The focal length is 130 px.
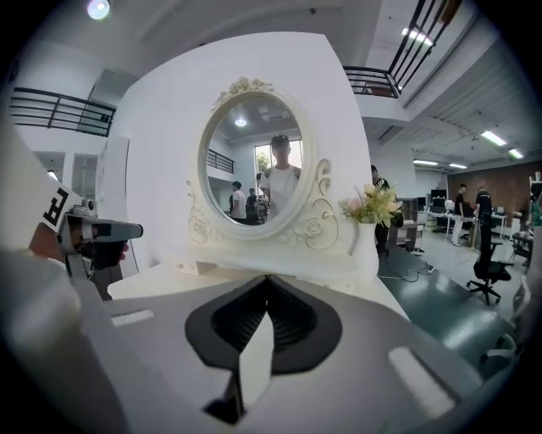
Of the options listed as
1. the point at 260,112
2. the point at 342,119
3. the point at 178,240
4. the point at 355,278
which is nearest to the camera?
the point at 355,278

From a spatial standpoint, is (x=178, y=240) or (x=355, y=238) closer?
(x=355, y=238)

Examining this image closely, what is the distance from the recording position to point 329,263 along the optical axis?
38.7cm

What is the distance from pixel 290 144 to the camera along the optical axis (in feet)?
1.518

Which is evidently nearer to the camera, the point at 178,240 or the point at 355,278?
the point at 355,278

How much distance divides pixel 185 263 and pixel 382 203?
79.7 centimetres

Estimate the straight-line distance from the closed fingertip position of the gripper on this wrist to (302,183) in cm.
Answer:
39.0

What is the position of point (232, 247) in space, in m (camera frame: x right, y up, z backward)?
(-0.170, -0.150, -0.564)

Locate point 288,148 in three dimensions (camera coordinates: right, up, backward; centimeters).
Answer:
(7.4, 25.9, -46.9)

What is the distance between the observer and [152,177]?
2.369ft

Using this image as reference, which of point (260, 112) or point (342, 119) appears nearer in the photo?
point (342, 119)

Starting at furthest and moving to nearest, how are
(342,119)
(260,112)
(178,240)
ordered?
1. (178,240)
2. (260,112)
3. (342,119)

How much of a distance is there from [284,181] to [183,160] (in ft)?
1.897

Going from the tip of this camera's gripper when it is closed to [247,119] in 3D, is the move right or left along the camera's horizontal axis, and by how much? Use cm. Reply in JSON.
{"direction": "left", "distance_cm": 9.4}

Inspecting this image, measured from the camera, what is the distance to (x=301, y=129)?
41.4 cm

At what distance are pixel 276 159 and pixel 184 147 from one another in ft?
1.776

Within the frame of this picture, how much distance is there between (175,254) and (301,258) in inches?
22.39

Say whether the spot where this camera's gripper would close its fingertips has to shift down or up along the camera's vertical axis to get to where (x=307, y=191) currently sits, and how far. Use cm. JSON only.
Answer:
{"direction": "up", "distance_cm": 13.5}

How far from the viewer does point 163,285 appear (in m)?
0.411

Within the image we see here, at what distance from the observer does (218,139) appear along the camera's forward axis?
0.565 metres

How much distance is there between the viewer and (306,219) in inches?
17.89

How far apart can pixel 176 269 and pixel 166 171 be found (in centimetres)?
59.2

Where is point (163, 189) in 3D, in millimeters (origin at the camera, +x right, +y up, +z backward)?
(-682, 161, -682)

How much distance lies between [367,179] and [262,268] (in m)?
0.492

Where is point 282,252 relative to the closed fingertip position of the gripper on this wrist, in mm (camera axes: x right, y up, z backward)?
(58, -96, -385)

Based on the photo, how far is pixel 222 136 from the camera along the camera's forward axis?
55.8 cm

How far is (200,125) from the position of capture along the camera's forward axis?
0.548 m
